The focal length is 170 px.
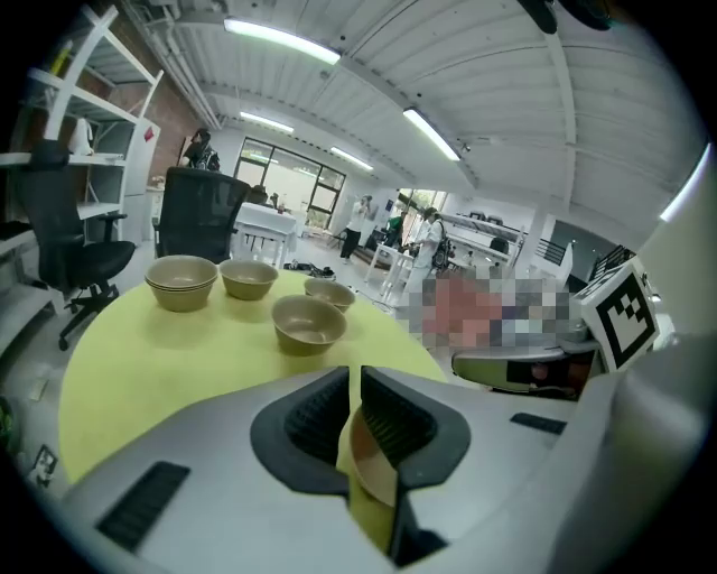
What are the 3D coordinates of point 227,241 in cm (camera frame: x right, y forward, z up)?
(-88.4, 99.0, 28.9)

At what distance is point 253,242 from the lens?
8.527 ft

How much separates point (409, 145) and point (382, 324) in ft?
12.973

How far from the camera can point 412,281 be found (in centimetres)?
268.0

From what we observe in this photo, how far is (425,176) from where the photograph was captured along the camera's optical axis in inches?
157.85

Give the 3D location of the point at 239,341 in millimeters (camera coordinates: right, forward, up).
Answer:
(-164, 203, -81)

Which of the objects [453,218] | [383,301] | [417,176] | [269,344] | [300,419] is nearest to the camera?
[300,419]

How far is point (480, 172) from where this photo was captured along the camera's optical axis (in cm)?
264.0

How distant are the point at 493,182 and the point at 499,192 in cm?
29.6

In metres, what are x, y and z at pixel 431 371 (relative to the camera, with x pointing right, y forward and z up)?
(0.150, 0.301, -0.176)

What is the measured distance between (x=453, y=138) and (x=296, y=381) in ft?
11.679

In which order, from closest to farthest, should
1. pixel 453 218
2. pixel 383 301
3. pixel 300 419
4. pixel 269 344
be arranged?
1. pixel 300 419
2. pixel 269 344
3. pixel 383 301
4. pixel 453 218

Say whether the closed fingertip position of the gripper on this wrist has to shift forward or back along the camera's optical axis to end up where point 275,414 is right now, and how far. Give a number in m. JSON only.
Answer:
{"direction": "back", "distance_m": 0.055}

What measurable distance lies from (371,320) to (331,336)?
0.521 ft

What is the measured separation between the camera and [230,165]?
3.481 m

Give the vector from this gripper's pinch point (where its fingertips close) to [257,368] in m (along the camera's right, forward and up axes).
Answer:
(-0.132, 0.071, -0.052)

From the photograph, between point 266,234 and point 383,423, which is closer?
point 383,423

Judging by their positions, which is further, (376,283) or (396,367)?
(376,283)

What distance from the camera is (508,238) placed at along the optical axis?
8.219 feet

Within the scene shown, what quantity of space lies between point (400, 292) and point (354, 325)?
3295 mm

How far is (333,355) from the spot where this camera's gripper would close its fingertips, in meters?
0.163

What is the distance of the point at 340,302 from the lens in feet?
1.273

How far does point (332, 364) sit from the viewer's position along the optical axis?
23.5 centimetres

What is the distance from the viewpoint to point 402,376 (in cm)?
8.7

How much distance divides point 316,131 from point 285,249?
11.495 feet

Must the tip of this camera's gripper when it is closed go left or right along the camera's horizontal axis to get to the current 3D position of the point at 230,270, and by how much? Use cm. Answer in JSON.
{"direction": "left", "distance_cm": 26.3}
